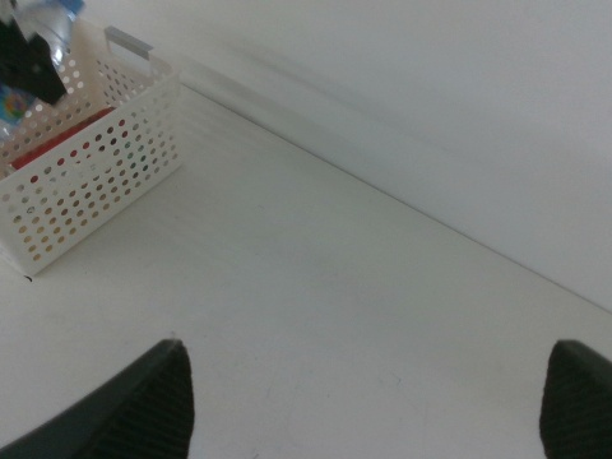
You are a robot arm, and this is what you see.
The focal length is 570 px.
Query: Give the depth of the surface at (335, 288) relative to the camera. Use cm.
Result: 65.0
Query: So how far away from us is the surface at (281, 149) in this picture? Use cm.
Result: 80.2
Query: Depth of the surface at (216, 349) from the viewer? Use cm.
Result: 59.0
